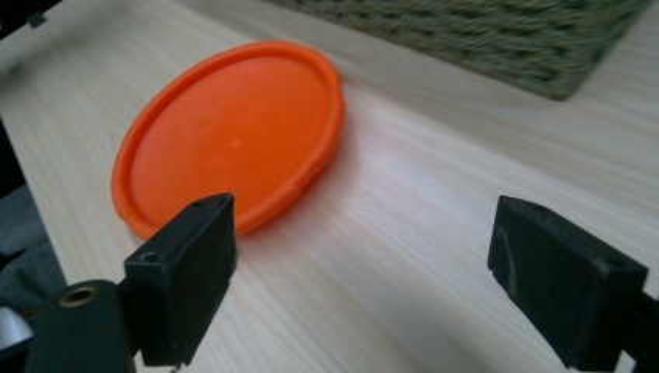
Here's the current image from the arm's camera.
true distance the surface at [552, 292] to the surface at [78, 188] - 28.7 centimeters
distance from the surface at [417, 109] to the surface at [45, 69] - 41.4 centimeters
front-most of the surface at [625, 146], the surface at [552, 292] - the surface at [552, 292]
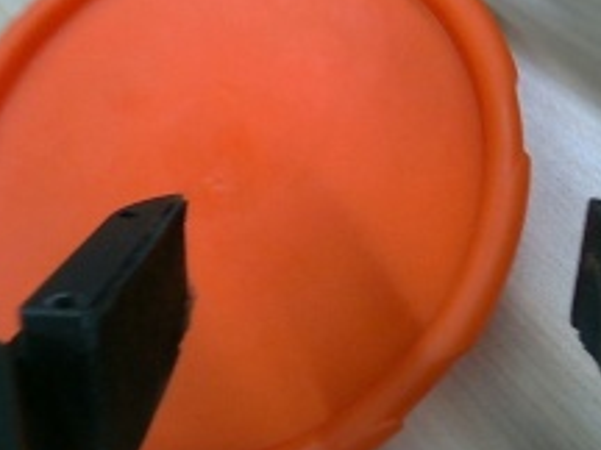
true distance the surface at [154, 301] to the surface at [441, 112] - 8.4 centimeters
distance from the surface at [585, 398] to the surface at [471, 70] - 7.5 centimeters
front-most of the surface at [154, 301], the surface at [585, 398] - the surface at [154, 301]
